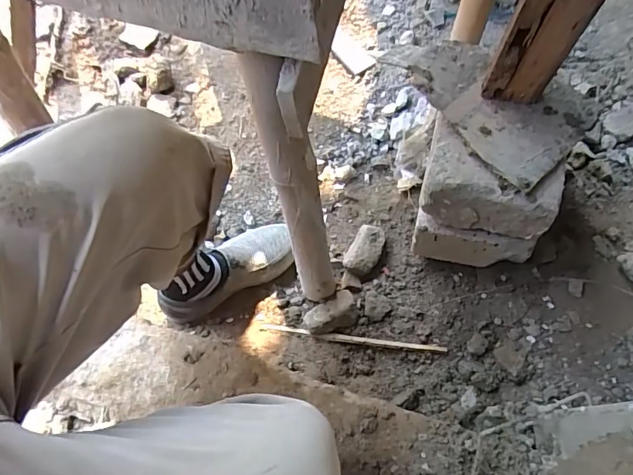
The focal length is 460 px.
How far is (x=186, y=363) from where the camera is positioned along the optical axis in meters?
0.647

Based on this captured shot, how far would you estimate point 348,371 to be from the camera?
30.32 inches

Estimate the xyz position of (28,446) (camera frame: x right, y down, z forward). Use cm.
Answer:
(-22.8, 16.7, 37.1)

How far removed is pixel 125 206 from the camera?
392 mm

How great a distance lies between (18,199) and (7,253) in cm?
4.4

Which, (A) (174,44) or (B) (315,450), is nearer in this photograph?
(B) (315,450)

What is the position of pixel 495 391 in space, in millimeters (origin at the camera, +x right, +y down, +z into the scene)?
(293, 252, 717)

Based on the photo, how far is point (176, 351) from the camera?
65.3 cm

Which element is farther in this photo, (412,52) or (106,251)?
(412,52)

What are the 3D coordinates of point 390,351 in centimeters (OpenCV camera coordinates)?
(13.1, 20.0, 78.9)

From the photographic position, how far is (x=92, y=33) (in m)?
1.142

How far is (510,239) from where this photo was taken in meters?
0.723

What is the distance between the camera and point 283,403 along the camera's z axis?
466 mm

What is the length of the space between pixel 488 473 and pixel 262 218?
59.2cm

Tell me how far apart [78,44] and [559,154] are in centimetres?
105.3

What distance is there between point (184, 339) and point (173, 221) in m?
0.279

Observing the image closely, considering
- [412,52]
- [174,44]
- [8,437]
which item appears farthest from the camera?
[174,44]

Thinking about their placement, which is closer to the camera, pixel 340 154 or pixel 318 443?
pixel 318 443

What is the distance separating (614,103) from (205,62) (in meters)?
0.890

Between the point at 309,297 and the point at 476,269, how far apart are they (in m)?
0.309

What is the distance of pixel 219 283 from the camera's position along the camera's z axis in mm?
769

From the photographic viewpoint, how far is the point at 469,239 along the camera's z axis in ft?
2.455

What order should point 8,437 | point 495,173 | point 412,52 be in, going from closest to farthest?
point 8,437
point 495,173
point 412,52
